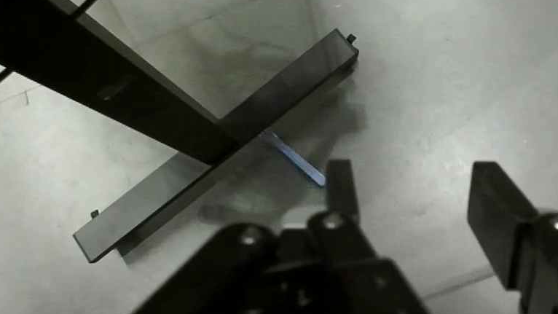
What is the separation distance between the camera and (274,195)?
972mm

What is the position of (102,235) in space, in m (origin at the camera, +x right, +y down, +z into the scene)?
(-0.306, 0.136, 0.965)

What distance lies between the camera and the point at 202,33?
1068mm

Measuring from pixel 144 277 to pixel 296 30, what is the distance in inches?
21.23

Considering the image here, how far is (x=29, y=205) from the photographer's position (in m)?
1.080

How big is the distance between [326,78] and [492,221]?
2.532ft

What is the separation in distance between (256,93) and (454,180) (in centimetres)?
37.4

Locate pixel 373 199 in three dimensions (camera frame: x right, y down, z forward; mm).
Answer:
(165, 73, 925)

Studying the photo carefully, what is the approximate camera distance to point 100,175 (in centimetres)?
106.2

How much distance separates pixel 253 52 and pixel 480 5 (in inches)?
17.16

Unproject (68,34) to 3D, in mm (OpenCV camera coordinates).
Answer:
(-175, -103, 459)

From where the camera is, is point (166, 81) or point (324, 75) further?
point (324, 75)

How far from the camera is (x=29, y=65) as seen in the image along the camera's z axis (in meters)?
0.462

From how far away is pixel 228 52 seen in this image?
1049 mm

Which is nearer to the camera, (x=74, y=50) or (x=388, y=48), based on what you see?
(x=74, y=50)

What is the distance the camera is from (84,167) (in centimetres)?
107.2

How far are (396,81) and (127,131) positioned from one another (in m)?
0.528

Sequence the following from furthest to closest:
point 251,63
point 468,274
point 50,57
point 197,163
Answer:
point 251,63, point 197,163, point 468,274, point 50,57

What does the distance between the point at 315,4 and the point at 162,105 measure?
0.482 m

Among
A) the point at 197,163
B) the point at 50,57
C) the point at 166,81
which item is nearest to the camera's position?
the point at 50,57

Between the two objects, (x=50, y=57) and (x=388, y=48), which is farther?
(x=388, y=48)

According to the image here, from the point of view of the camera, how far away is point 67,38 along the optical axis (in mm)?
461

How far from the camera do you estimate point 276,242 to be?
0.121 meters
